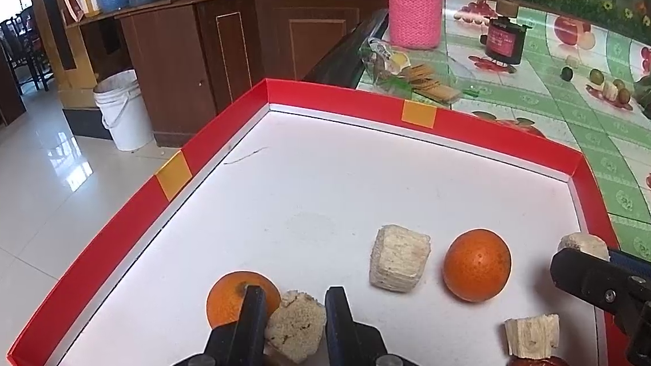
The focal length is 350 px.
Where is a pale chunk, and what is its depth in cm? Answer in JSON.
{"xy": [401, 250], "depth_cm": 14.0}
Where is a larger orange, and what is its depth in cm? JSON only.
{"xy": [477, 261], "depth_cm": 13.2}
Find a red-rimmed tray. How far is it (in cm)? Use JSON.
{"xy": [399, 157], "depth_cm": 23.1}
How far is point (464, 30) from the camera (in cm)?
49.6
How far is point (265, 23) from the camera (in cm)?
128.7
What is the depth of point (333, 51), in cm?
45.5
